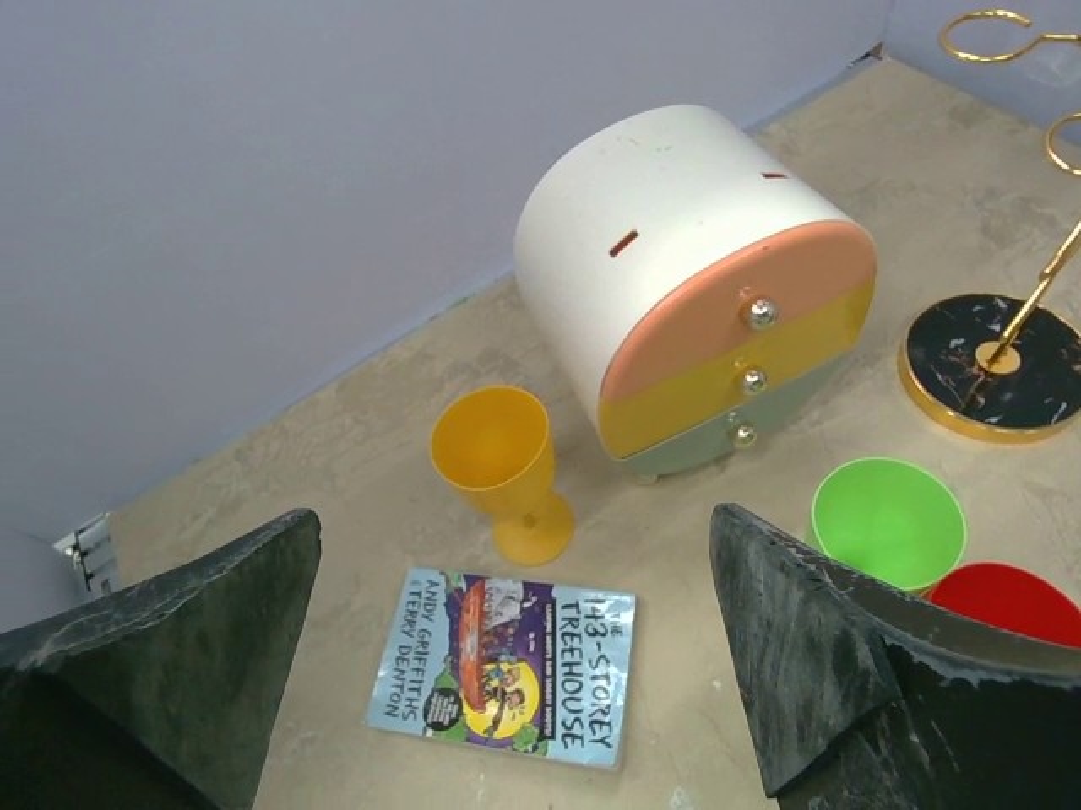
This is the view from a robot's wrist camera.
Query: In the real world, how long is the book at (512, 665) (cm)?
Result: about 19.7 centimeters
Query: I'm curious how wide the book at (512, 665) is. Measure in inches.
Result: about 4.9 inches
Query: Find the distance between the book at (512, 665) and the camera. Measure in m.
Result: about 0.513 meters
